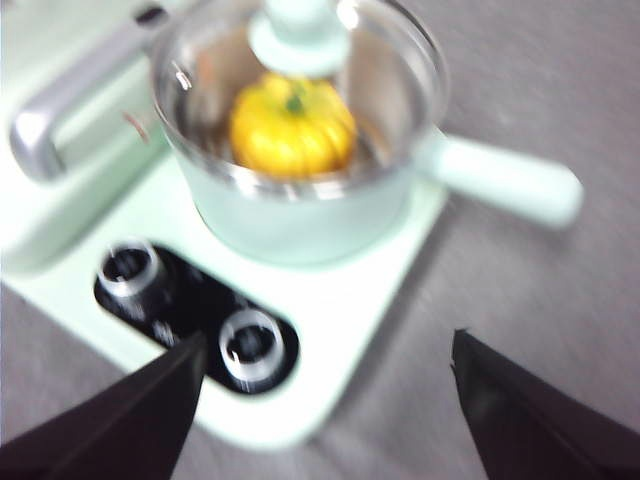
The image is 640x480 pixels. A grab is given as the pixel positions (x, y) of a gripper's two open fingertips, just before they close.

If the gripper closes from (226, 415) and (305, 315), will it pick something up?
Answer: No

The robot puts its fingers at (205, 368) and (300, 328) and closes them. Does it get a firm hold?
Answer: Yes

